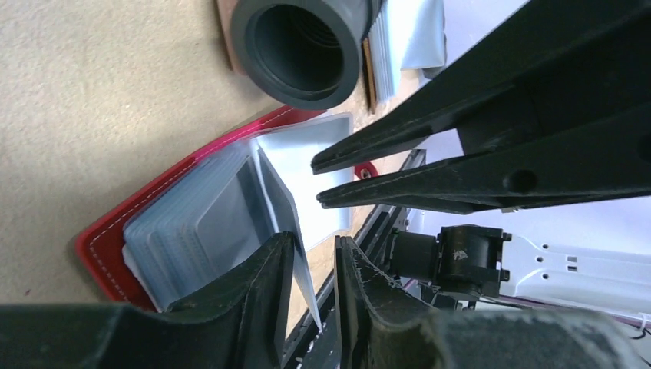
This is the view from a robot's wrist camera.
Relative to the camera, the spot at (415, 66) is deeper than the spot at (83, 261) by 28 centimeters.
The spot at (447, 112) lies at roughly 12 centimeters from the camera.
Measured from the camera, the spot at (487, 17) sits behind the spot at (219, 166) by 40 centimeters.
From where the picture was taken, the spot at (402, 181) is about 13 centimeters away.
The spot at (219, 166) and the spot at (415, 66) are 31 centimeters apart.
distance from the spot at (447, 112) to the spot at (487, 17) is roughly 55 centimeters
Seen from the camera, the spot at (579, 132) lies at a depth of 9 centimeters.
